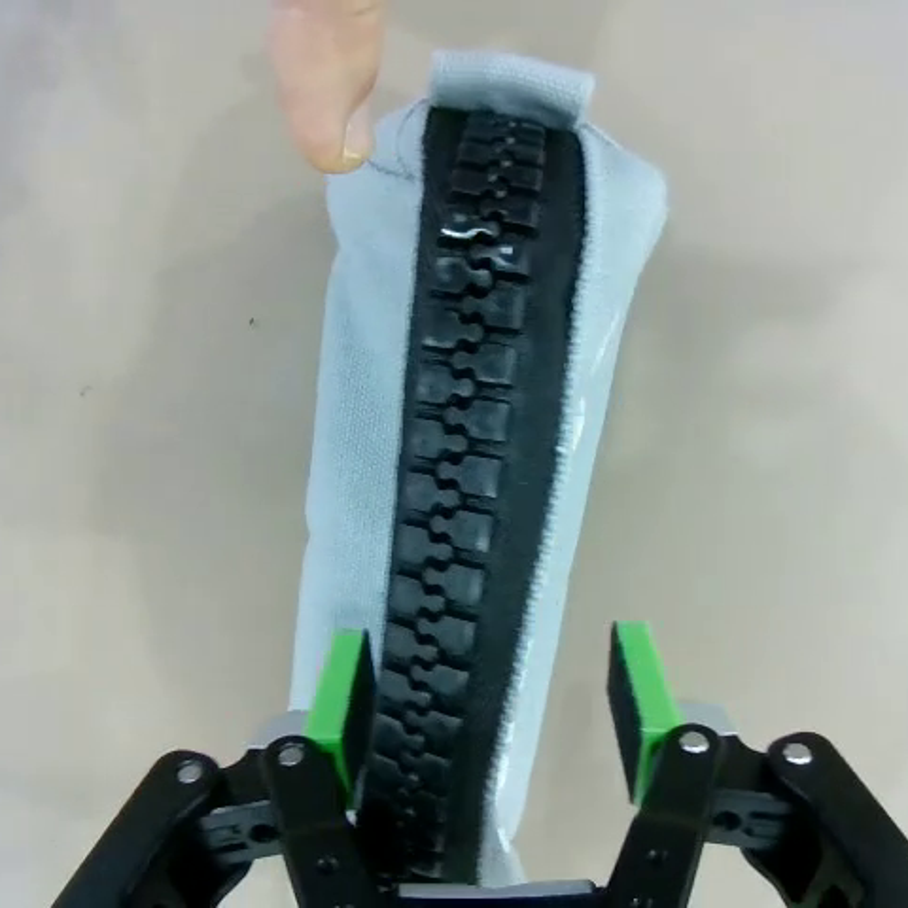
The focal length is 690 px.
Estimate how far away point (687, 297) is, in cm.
18.3
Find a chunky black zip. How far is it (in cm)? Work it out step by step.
Pixel: (502, 218)
Endpoints: (398, 491), (547, 505)
Size in pixels = sqrt((547 - 398)^2 + (505 - 491)^2) = 150 px
Real size: about 2.2 cm
Distance from the camera = focal length * real size / size in pixels = 690 * 2.2 / 150 = 10.1 cm
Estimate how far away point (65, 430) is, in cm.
18.9
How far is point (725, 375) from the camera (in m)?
0.187
